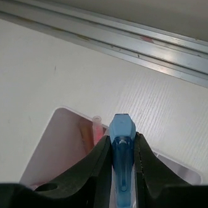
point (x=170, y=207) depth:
31 millimeters
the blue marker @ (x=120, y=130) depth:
131 millimeters
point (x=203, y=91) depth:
315 millimeters
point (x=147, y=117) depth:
336 millimeters
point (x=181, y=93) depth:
326 millimeters
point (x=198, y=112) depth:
311 millimeters
